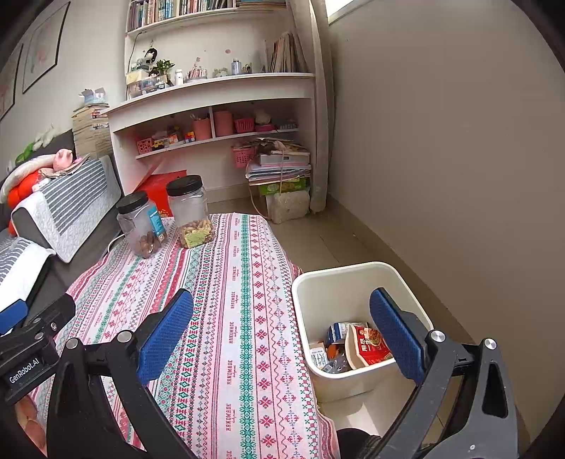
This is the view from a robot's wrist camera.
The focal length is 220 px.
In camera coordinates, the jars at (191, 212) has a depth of 19.5in.
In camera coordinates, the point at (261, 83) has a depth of 31.2in.
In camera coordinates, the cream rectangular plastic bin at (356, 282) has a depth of 17.8in.
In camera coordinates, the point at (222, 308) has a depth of 14.3in.
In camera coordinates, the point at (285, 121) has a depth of 45.1in.
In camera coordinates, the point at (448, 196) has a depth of 18.2in.
